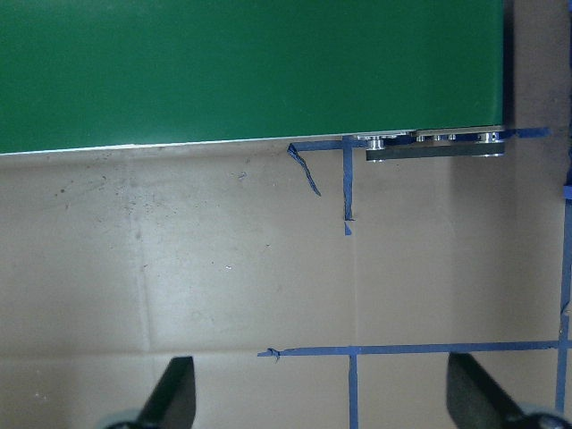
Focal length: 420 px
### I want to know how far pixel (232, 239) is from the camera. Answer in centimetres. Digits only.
48

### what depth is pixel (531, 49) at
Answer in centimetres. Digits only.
43

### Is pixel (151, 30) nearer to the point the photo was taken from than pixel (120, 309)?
yes

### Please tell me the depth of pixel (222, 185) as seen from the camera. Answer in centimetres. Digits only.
47

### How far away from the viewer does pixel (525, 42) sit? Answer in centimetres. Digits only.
43

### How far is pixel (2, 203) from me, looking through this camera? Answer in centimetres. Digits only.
49

